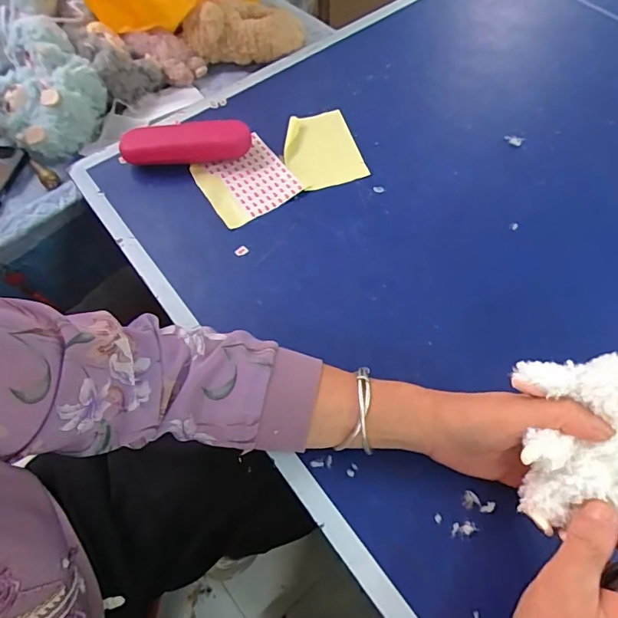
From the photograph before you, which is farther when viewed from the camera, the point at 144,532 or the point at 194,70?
the point at 194,70

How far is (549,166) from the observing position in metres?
0.54

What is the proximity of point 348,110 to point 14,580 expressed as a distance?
0.57m

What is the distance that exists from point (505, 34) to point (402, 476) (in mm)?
631

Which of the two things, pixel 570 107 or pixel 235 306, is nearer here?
pixel 235 306

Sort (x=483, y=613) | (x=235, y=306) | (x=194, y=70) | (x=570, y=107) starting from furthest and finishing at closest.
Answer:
(x=194, y=70) > (x=570, y=107) > (x=235, y=306) > (x=483, y=613)

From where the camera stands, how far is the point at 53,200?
22.05 inches

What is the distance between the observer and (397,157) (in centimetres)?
55.7

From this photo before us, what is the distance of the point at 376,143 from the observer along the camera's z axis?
0.56m

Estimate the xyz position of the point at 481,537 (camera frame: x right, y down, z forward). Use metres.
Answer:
(0.133, 0.176, 0.354)

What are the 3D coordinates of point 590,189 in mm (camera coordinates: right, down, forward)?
(315, -134, 516)

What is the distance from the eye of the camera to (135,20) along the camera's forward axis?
2.041ft

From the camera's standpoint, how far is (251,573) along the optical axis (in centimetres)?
82.0

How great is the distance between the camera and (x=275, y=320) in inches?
18.09

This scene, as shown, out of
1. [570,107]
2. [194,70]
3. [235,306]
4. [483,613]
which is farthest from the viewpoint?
[194,70]

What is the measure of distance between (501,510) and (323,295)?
242 millimetres

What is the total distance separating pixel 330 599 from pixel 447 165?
0.73 metres

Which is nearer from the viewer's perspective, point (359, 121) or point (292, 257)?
point (292, 257)

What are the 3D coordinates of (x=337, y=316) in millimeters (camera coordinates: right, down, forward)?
(28, 7, 456)

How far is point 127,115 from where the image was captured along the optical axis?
616mm

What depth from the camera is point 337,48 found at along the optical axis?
65.4 cm

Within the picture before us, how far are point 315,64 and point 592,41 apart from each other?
0.38 m

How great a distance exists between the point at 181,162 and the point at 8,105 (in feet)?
0.80
